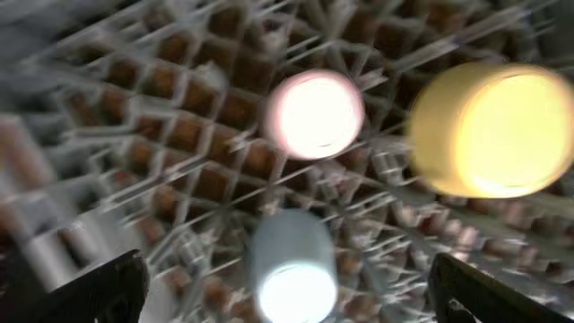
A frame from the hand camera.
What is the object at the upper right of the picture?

A yellow cup-like object

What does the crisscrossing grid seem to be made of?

It seems to be made of metal wire.

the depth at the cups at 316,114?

19.0 cm.

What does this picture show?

A blurry close-up shows pink, yellow and bluish-grey rounded objects that look like cups on a wire rack, with dark gripper fingers at the bottom edge.

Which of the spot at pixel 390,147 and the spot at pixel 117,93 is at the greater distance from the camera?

The spot at pixel 117,93.

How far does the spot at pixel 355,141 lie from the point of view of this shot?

29.2 cm.

